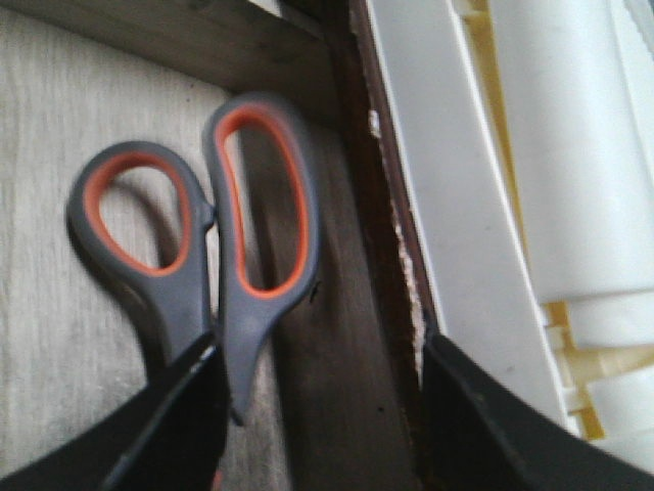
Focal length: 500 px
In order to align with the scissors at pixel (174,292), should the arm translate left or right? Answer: Pretty sure it's left.
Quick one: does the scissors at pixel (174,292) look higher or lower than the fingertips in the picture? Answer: The scissors at pixel (174,292) is higher in the picture.
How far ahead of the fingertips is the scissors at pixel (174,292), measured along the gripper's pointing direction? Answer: Roughly 3.0 centimeters.
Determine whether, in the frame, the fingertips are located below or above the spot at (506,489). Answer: The fingertips appear above the spot at (506,489) in the frame.
